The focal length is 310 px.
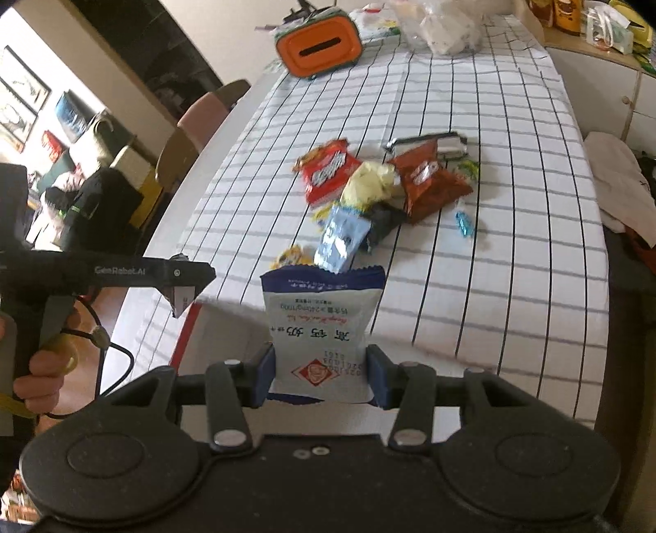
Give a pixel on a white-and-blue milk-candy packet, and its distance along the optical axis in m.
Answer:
(322, 323), 0.135 m

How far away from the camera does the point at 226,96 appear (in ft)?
2.664

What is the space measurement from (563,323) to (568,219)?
134mm

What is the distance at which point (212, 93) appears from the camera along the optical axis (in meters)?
0.783

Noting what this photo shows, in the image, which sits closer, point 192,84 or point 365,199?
point 365,199

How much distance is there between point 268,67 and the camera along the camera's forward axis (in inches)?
30.83

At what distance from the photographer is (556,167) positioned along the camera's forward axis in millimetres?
306

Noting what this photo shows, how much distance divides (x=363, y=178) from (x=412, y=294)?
0.488 feet

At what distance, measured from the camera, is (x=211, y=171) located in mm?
605

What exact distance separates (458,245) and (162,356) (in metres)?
0.456

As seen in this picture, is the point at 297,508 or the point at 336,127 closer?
the point at 297,508

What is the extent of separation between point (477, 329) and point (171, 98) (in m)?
3.725

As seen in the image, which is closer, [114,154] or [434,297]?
[434,297]

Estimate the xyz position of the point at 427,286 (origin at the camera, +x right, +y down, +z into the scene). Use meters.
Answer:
(0.116, 0.008, 0.322)

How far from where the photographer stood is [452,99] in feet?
1.412

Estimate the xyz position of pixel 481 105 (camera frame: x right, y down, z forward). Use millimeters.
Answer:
(268, -293, 402)

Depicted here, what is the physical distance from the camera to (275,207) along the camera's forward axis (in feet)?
1.535

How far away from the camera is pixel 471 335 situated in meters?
0.280
